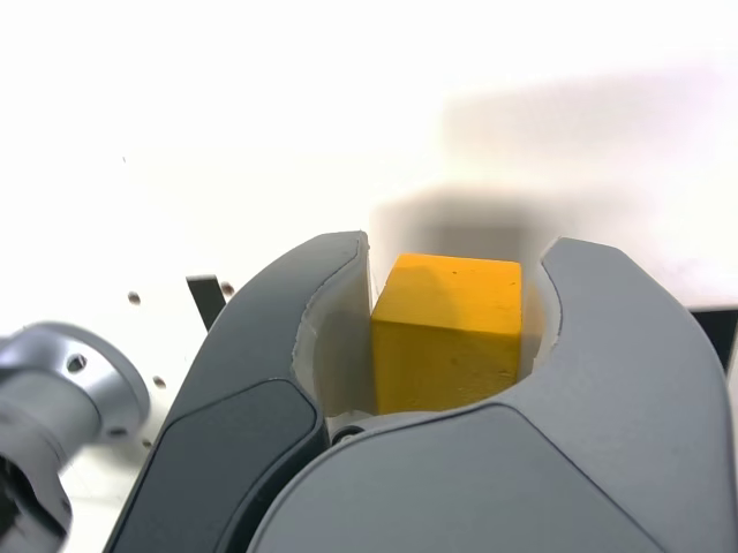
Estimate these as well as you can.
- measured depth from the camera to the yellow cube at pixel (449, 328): 116mm
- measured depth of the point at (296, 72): 198mm
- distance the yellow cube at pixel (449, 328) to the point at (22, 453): 260mm
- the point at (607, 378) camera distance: 65mm
